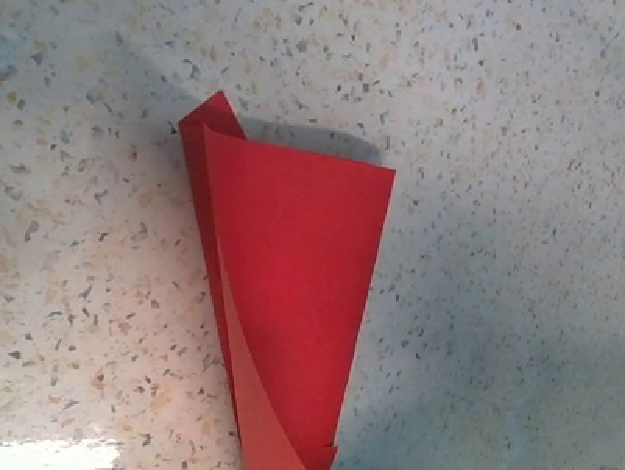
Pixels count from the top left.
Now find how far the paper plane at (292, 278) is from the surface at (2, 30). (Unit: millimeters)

~101 millimetres

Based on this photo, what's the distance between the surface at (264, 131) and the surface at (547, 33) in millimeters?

~152 millimetres

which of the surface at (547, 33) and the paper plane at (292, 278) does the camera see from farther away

the surface at (547, 33)

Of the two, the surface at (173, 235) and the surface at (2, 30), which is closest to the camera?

the surface at (2, 30)

